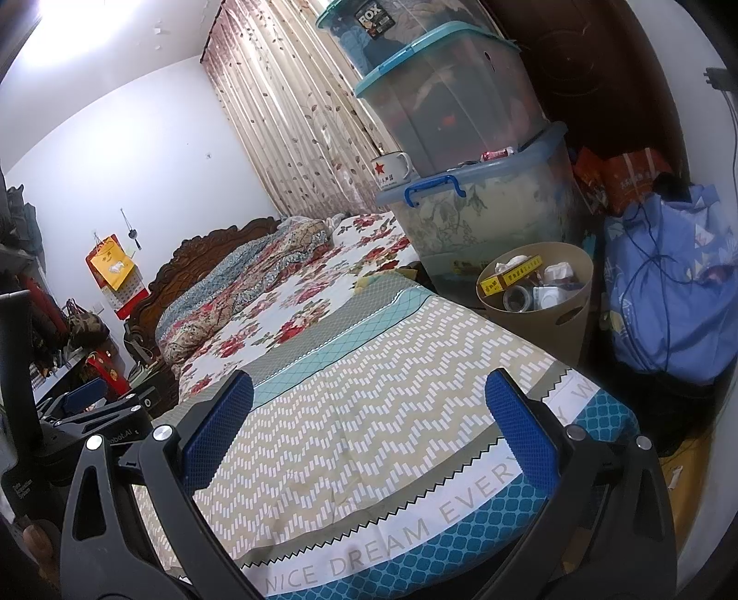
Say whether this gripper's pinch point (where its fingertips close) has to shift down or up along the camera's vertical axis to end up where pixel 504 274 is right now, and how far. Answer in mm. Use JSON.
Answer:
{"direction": "up", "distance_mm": 68}

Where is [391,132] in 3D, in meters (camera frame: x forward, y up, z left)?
(0.634, 0.416, -0.056)

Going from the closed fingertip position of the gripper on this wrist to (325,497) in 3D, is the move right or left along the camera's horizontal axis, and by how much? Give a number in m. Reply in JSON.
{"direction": "left", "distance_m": 0.045}

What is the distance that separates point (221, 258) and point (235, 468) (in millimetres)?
2258

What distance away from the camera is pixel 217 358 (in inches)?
39.98

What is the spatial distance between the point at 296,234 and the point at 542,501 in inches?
70.28

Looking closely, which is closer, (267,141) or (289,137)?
(289,137)

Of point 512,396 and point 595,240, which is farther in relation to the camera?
point 595,240

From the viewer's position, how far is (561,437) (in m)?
0.061

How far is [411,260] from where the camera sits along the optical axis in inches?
35.69

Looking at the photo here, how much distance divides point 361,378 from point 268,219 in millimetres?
2425

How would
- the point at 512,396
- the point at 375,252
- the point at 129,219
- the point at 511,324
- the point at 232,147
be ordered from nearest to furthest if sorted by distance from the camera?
1. the point at 512,396
2. the point at 511,324
3. the point at 375,252
4. the point at 129,219
5. the point at 232,147

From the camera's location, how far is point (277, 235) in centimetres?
219.5

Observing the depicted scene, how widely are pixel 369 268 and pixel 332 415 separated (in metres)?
0.713

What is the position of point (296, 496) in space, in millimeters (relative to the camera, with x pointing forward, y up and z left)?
(246, -215, 78)

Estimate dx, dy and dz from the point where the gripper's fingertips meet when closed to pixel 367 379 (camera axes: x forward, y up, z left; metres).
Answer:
(0.255, -0.077, 0.003)

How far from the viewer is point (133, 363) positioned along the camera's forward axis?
1736mm

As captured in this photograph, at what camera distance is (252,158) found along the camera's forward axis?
2275 millimetres

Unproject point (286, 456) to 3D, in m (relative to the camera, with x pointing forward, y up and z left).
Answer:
(0.309, -0.201, 0.104)

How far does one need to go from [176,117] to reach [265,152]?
106.6cm

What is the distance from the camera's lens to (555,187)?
0.511 m

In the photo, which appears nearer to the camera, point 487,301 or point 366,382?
point 366,382

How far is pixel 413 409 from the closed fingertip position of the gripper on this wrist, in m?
0.197

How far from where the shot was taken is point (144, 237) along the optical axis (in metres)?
1.814

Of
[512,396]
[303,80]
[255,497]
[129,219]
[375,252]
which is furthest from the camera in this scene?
[129,219]

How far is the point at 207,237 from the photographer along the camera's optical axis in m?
2.144

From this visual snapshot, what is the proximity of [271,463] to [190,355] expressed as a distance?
1291mm
